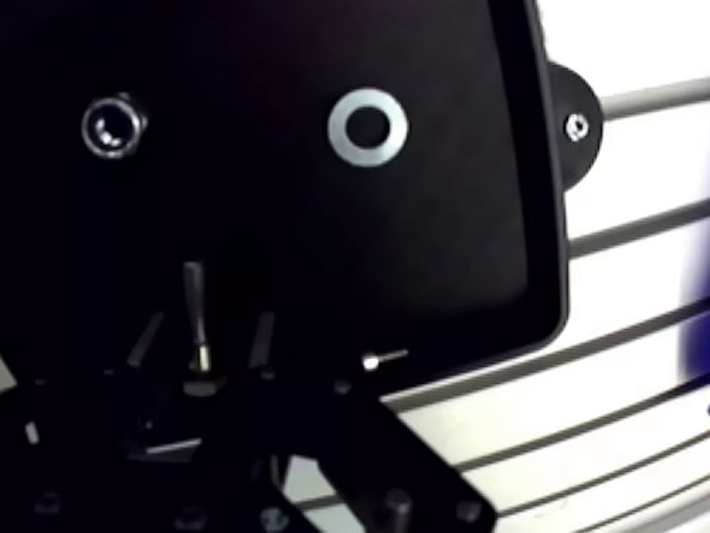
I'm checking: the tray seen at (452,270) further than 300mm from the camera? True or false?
False.

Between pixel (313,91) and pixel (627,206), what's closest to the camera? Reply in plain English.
Pixel (313,91).

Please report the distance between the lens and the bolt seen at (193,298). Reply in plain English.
I'd estimate 168mm.

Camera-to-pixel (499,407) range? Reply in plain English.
223mm.

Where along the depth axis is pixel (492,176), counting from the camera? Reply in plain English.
Pixel (492,176) sits about 169mm away.

